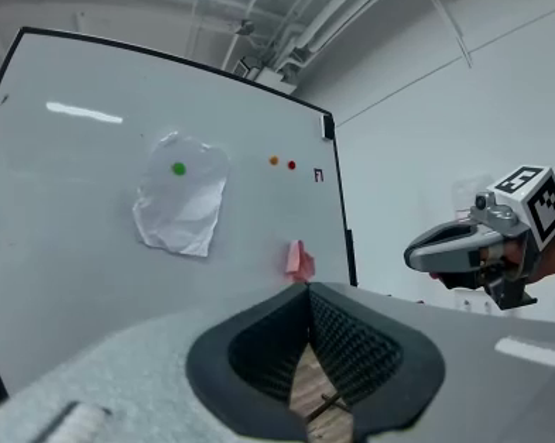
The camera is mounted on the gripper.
Estimate how far from the lens pixel (160, 133) is. Measure in cm. Leave out the unit. 50.3
Pixel (301, 6) and pixel (160, 133): distance (cm)? Leave out the unit. 234.7
how far away is pixel (301, 6) from the camera in this shot
Measure in cm. Leave out the unit. 155.0
how far between pixel (394, 195) and pixel (463, 16)
Measure in cm. Leave out the unit. 153.4
